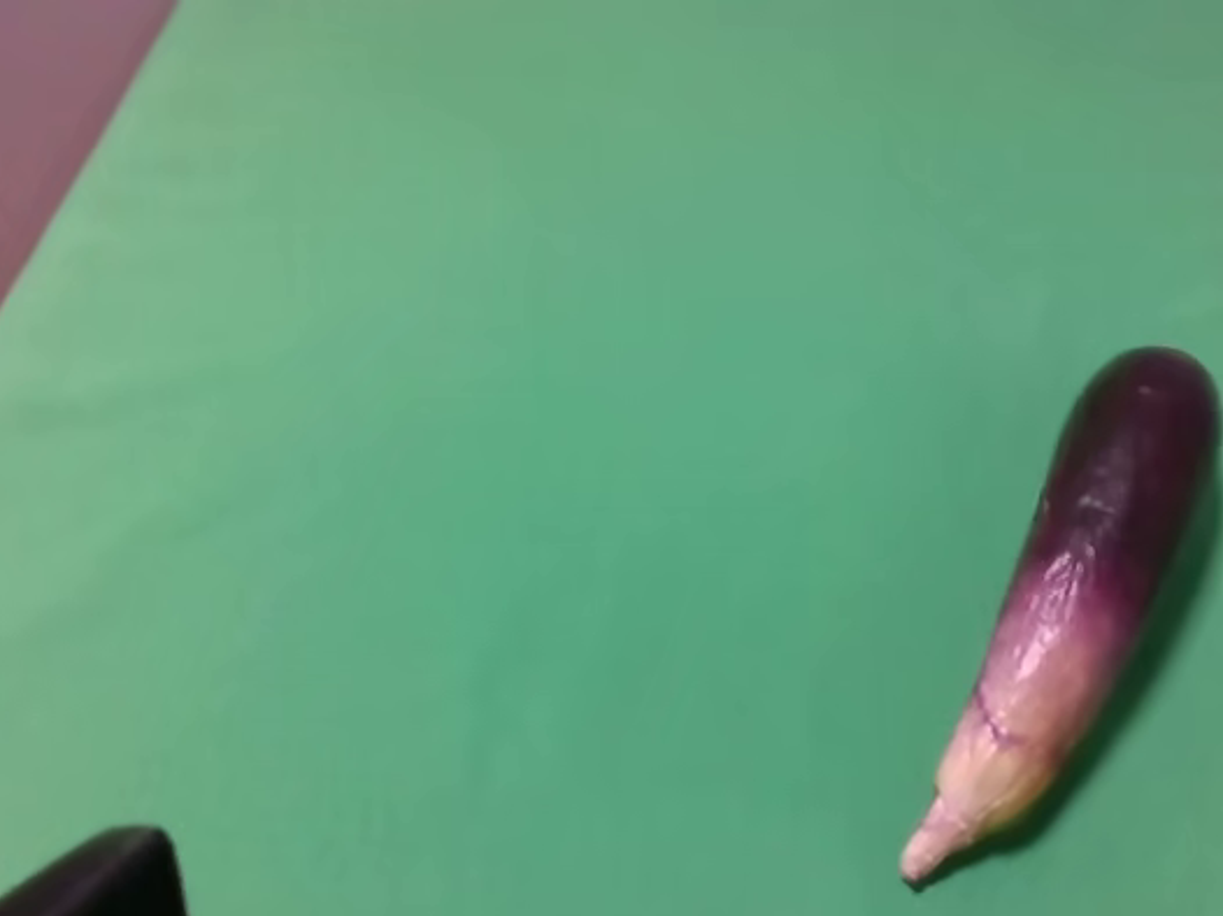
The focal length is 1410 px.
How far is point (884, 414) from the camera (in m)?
0.42
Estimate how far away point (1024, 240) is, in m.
0.47
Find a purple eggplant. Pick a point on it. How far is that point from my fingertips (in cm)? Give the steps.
Where the fingertips would meet: at (757, 909), depth: about 12.4 cm
Purple eggplant: at (1142, 431), depth: about 37.5 cm
Forward = object depth - fingertip depth = 37.5 - 12.4 = 25.1 cm
Right of the fingertips: about 10.9 cm
Down from the fingertips: about -6.6 cm
Total distance = sqrt(forward^2 + right^2 + down^2) = sqrt(25.1^2 + 10.9^2 + (-6.6)^2) = 28.1 cm
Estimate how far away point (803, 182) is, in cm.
47.3
